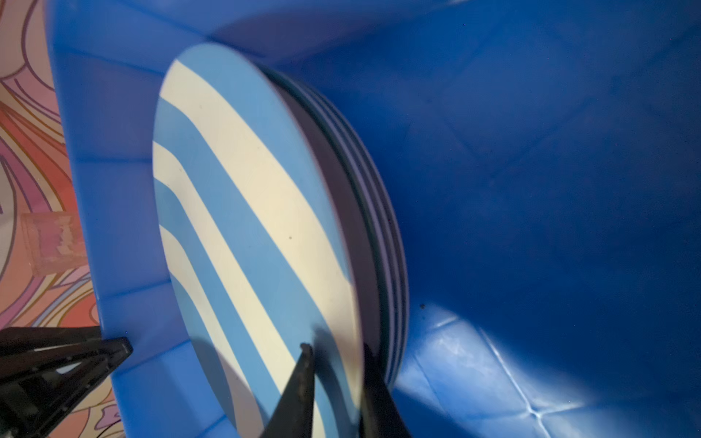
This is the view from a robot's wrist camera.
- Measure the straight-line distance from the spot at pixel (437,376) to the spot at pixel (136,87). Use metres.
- 0.248 m
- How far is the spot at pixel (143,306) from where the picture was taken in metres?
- 0.199 m
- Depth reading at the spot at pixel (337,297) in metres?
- 0.075 m
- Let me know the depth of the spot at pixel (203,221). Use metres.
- 0.144 m
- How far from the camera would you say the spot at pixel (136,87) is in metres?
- 0.171 m
